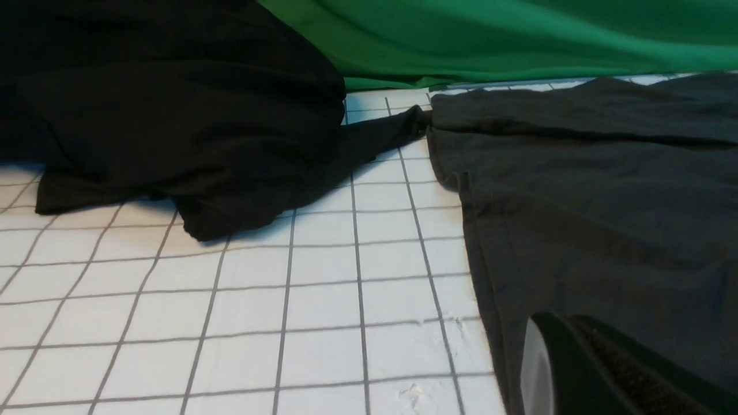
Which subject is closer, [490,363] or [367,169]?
[490,363]

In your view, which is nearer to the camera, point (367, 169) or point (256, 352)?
point (256, 352)

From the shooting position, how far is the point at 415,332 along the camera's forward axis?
30.8cm

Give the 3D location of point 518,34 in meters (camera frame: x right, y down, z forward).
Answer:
(0.168, -0.204, 0.593)

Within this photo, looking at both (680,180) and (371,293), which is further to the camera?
(680,180)

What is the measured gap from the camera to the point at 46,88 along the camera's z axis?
0.401m

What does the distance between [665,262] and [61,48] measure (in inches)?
19.04

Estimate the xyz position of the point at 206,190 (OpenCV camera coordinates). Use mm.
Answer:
(-116, -17, 369)

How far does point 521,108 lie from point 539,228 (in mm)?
199

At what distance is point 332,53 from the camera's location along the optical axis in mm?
604

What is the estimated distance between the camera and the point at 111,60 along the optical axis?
42.6 centimetres

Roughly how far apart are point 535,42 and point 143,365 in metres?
0.523

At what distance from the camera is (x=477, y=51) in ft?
1.987

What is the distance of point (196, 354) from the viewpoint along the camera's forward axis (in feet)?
0.979

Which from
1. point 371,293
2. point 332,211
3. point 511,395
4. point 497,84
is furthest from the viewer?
point 497,84

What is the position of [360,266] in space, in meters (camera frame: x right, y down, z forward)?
(-0.007, 0.036, 0.359)

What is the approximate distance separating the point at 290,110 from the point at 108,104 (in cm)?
13.8

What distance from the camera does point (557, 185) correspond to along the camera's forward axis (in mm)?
420

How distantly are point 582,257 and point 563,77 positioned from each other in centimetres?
33.3

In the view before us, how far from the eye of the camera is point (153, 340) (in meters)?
0.307

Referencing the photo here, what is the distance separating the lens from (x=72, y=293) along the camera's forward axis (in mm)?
342

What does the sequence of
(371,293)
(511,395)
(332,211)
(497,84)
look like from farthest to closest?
(497,84) → (332,211) → (371,293) → (511,395)

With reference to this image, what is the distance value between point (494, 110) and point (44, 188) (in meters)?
0.416
